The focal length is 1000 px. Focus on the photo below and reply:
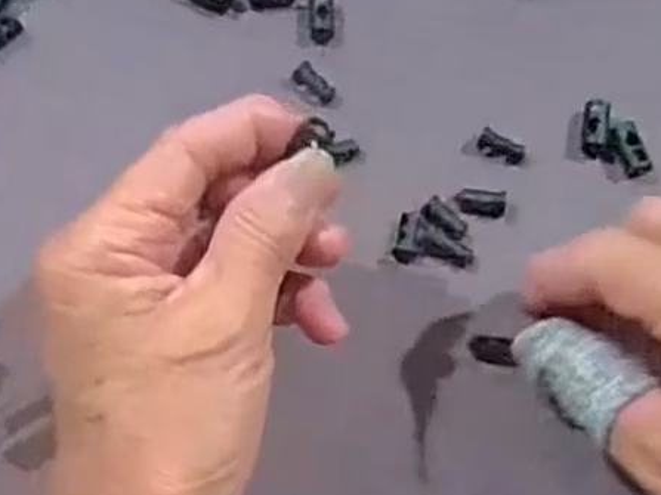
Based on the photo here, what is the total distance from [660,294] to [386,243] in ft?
0.341

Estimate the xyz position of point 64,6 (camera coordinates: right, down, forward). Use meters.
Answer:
(-0.099, -0.089, 0.371)

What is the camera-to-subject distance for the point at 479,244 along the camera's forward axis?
1.090 feet

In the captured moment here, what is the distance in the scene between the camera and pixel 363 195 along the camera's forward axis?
0.344m

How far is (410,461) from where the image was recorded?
308mm

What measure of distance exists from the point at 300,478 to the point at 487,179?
120mm

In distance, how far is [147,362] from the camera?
23.8cm

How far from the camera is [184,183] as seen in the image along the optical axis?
10.39 inches

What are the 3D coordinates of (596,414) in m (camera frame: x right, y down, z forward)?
(0.071, 0.044, 0.266)

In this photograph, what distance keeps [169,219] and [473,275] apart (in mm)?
114

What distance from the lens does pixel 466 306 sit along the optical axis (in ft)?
1.068

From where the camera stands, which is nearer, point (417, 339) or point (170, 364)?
point (170, 364)

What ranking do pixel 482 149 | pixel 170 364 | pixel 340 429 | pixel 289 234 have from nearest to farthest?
pixel 170 364 < pixel 289 234 < pixel 340 429 < pixel 482 149

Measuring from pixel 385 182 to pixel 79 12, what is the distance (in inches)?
5.17

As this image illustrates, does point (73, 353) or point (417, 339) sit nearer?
point (73, 353)

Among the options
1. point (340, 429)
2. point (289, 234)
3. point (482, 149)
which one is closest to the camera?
point (289, 234)

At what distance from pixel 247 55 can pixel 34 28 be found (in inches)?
3.12

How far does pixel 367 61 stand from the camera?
1.195ft

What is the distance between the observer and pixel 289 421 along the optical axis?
313 millimetres

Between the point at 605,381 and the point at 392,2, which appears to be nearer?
the point at 605,381

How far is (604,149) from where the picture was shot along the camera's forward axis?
13.65 inches

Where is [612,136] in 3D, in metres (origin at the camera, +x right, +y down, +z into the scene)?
(0.097, -0.038, 0.346)

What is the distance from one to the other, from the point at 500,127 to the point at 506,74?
0.071 ft
